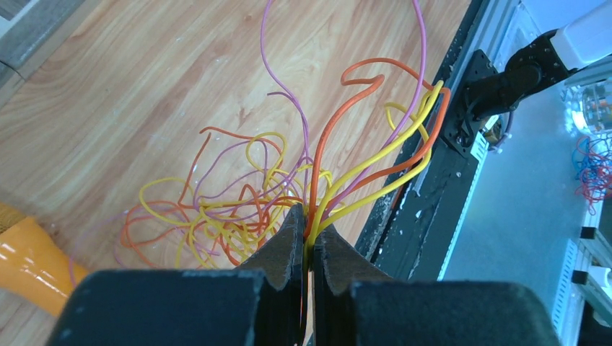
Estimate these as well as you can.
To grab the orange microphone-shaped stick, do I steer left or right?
Left, judging by the image.
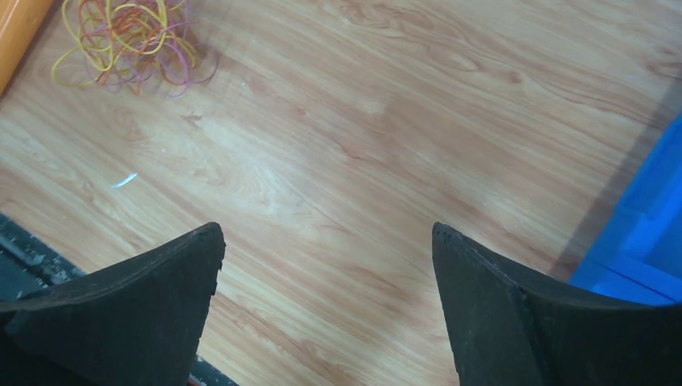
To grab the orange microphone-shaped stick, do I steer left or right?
Left, judging by the image.
